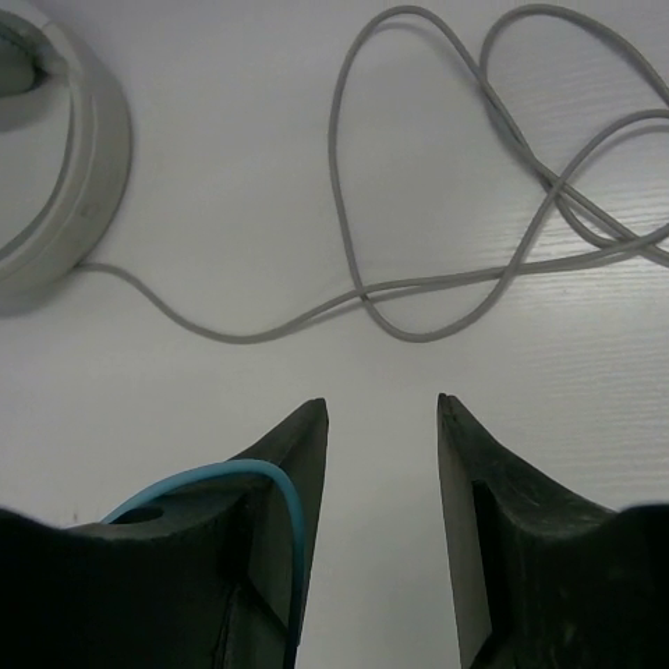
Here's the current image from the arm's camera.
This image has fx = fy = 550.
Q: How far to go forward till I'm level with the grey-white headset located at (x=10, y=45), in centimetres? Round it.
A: 26 cm
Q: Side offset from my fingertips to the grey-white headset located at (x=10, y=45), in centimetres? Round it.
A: left by 23 cm
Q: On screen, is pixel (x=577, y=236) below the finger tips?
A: no
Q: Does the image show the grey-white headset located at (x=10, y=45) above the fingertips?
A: yes
